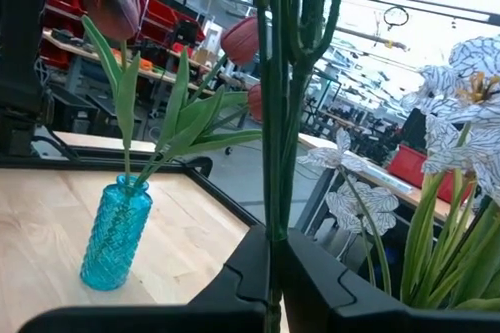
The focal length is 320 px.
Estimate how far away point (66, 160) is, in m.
0.579
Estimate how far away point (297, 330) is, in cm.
8.0
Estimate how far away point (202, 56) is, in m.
4.018
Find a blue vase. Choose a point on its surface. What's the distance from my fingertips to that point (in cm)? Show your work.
Where the fingertips would meet: pixel (277, 236), depth ~ 10.9 cm
Blue vase: pixel (126, 200), depth ~ 34.6 cm
Forward = object depth - fingertip depth = 34.6 - 10.9 = 23.7 cm
Right of the fingertips ~ -13.9 cm
Down from the fingertips ~ 0.2 cm
Distance = sqrt(forward**2 + right**2 + down**2) = sqrt(23.7**2 + (-13.9)**2 + 0.2**2) = 27.5 cm
